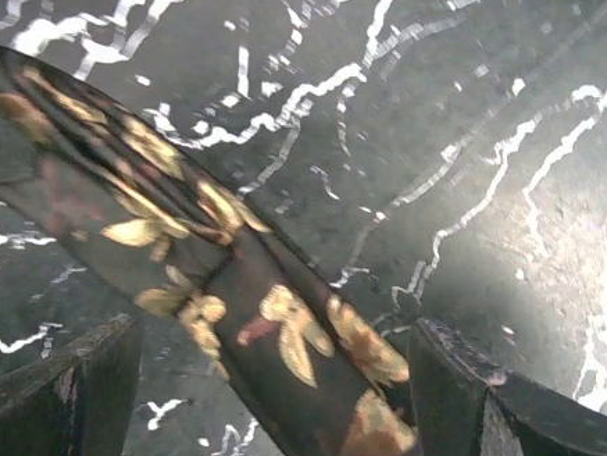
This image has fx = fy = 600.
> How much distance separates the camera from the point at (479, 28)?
Depth: 19.7 cm.
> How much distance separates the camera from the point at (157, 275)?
Depth: 19.1 cm.
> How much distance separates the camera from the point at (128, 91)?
Depth: 23.5 cm.
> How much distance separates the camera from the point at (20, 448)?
Depth: 8.4 cm.
